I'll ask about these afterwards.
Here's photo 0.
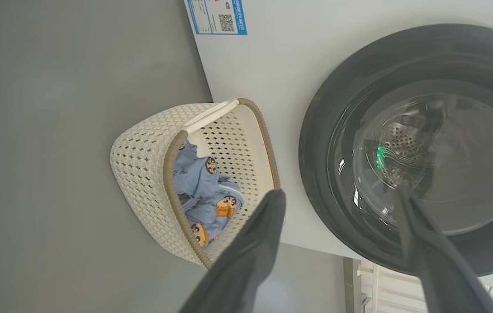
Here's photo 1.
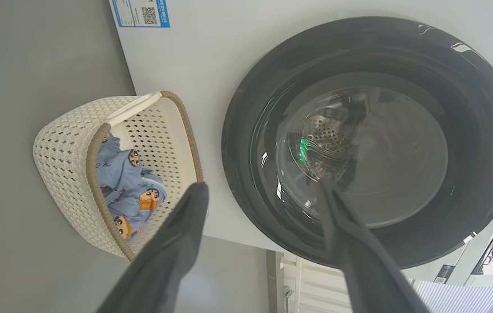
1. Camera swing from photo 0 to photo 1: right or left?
Right
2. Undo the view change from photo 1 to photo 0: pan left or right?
Right
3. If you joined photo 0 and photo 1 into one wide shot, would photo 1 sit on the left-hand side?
No
